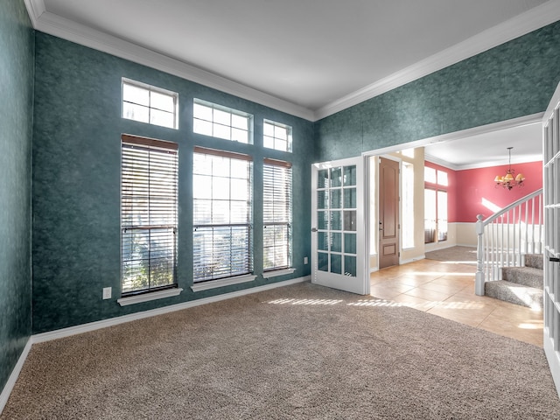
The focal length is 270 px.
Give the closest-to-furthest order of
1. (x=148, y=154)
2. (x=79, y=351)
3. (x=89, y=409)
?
(x=89, y=409)
(x=79, y=351)
(x=148, y=154)

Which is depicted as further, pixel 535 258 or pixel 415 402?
pixel 535 258

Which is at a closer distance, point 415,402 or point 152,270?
point 415,402

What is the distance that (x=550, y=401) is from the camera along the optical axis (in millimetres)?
1698

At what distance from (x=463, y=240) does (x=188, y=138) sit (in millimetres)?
10024

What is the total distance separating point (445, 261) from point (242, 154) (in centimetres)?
585

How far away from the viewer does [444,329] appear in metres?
2.75

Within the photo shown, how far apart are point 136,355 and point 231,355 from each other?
31.8 inches

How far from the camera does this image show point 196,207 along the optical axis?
3.50 metres

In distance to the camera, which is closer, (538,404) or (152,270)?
(538,404)

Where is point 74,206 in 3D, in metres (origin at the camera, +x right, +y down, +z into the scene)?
(-2.04, -0.03, 2.67)

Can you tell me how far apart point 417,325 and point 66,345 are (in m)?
3.44

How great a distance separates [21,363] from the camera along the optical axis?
2092 mm

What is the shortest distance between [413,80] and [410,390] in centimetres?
335

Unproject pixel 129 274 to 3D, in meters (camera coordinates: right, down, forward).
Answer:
(-1.69, 0.72, 3.00)

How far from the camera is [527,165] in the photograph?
8.40 m

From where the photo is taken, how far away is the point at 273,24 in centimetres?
261

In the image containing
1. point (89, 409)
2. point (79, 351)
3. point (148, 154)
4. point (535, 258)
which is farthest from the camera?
point (535, 258)

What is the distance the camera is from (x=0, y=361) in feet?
5.46

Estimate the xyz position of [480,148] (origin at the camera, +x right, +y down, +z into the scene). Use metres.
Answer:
(5.35, -1.64, 7.13)

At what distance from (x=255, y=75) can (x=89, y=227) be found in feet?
8.87

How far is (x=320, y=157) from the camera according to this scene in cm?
472

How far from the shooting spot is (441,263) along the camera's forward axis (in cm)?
638
